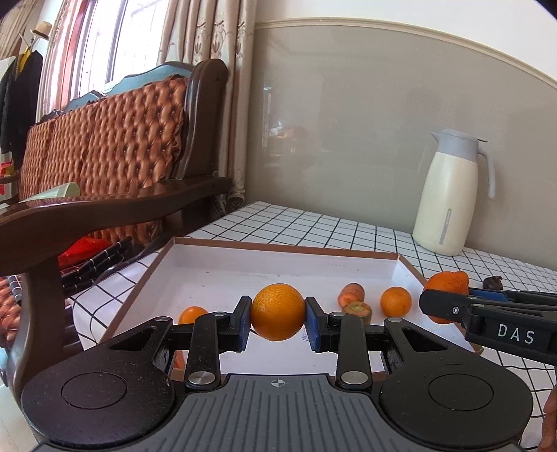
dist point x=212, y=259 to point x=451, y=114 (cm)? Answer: Close to 65.5 centimetres.
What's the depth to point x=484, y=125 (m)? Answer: Somewhere near 0.471 metres.
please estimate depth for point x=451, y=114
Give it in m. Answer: 0.503 metres.
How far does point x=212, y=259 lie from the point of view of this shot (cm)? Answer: Maybe 35.6 centimetres.
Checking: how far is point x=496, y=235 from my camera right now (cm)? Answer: 53.7 centimetres or so.
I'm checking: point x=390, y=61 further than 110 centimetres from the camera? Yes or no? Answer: No
